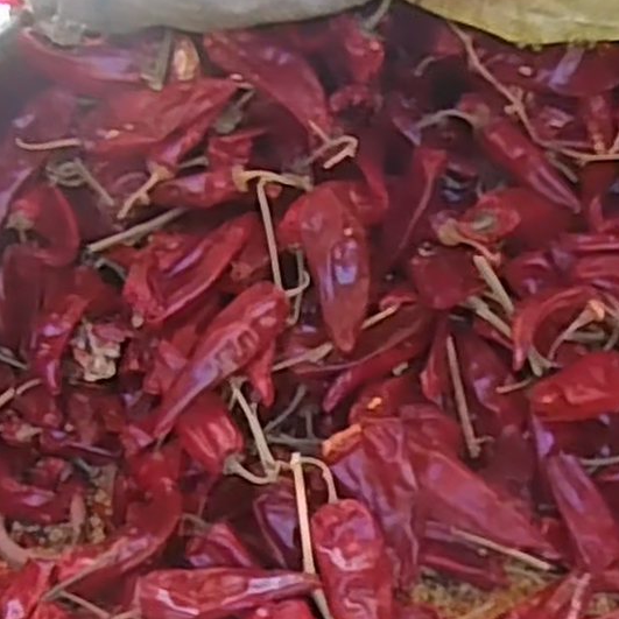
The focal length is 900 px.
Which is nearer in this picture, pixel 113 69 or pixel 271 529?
pixel 271 529

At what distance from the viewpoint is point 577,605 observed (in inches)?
16.33

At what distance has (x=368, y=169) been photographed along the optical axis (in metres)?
0.510

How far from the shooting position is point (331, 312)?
460 millimetres

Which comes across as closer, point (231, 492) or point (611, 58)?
point (231, 492)

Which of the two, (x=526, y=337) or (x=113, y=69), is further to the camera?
(x=113, y=69)

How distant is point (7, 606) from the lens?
42.3cm

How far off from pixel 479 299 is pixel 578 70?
13.1 cm

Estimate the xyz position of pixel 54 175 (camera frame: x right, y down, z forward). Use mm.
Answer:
(-152, -79, 543)

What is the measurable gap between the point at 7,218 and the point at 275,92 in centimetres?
17.2

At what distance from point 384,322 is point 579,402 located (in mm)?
105

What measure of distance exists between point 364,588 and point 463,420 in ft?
0.392

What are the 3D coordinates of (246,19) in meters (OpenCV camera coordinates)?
(-0.033, -0.145, 0.477)

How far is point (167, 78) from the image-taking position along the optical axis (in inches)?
20.15

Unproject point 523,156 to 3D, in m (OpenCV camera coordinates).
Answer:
(0.118, -0.083, 0.523)

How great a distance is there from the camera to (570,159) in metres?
0.530

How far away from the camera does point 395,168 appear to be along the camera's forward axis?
54.7 centimetres

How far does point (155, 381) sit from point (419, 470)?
0.474 feet

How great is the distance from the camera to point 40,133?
21.41 inches

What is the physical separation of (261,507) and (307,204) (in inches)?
6.21

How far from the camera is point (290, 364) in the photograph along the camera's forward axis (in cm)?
46.0
